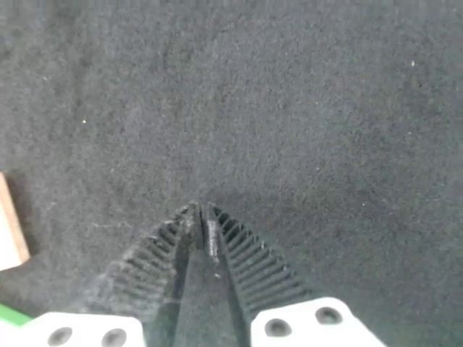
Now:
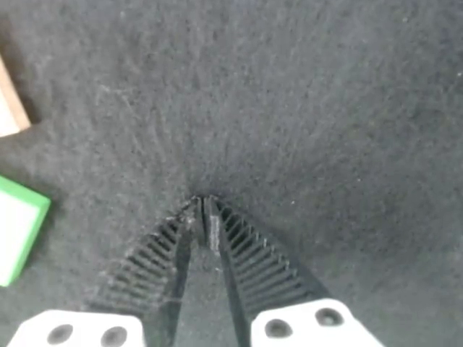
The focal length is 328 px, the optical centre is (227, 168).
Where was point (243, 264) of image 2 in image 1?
moved
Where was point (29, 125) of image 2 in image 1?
[28, 256]
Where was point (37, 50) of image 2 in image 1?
[45, 199]
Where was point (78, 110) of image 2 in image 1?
[71, 242]
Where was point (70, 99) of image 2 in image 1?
[65, 234]
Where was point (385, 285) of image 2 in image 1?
out of view
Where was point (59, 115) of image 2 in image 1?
[55, 247]
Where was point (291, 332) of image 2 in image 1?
on the gripper
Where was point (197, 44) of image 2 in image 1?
[168, 190]
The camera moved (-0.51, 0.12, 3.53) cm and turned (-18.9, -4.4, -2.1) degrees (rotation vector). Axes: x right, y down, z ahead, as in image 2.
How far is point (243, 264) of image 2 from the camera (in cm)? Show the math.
In image 1: it moved, so can't triangulate
Depth ≈ 9.3 cm
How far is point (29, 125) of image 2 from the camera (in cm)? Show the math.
In image 1: (28, 256)
Lens distortion: small
Without the rotation = (28, 256) rotated by (18.9, 4.4, 2.1) degrees = (65, 138)
Shift in x = 65 − 29 = 36 px
Pixels from centre = 65 − 227 = -162 px
Depth = (focal length × move right − pixels from centre × move ahead) ÷ shift = (328 × (-0.51) − (-162) × 3.53) ÷ 36 = (-167.28 − (-571.86)) ÷ 36 = 404.58 ÷ 36 = 11.2 cm
